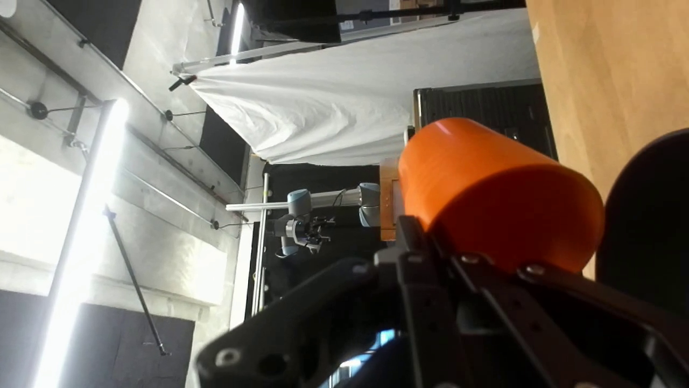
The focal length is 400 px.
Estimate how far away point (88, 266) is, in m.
2.575
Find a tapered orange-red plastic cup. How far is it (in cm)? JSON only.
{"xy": [491, 195], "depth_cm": 14.6}
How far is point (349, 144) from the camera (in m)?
2.856
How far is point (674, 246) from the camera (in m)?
0.217
